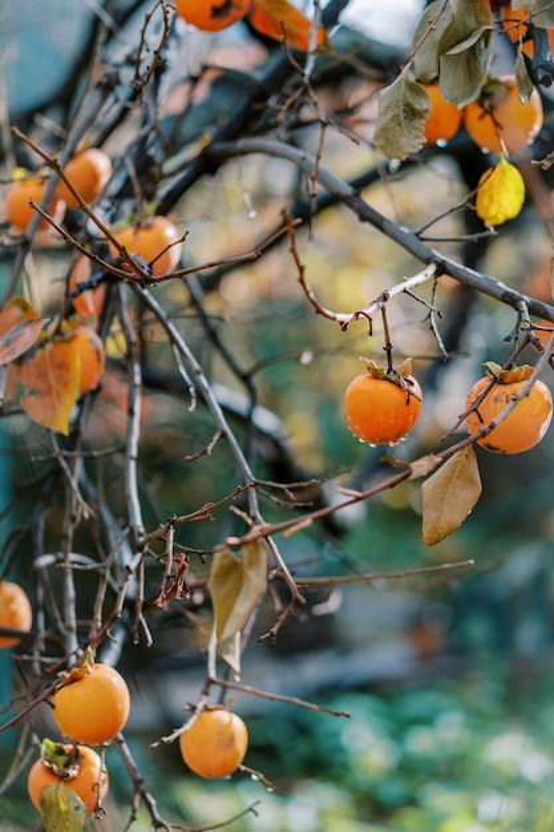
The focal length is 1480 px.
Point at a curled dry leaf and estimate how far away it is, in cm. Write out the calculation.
Position in the image: (235, 594)
Edge pixels: (225, 659), (246, 544)
Size in pixels = √((246 - 225)² + (659 - 544)²) = 117 px
Real size ≈ 8.3 cm
Distance = focal length × real size / size in pixels = 1480 × 8.3 / 117 = 105.0 cm
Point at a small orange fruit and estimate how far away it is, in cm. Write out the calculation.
Position in the image: (92, 703)
Edge pixels: (76, 740), (108, 665)
Size in pixels = √((108 - 76)² + (740 - 665)²) = 82 px
Real size ≈ 6.3 cm
Distance = focal length × real size / size in pixels = 1480 × 6.3 / 82 = 113.7 cm
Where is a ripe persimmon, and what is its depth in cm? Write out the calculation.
Position in the image: (383, 404)
Edge pixels: (359, 437), (409, 363)
Size in pixels = √((409 - 359)² + (437 - 363)²) = 89 px
Real size ≈ 7.0 cm
Distance = focal length × real size / size in pixels = 1480 × 7.0 / 89 = 116.4 cm
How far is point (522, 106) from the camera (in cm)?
139.0
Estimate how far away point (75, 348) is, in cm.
135.9
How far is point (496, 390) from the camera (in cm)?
113.4
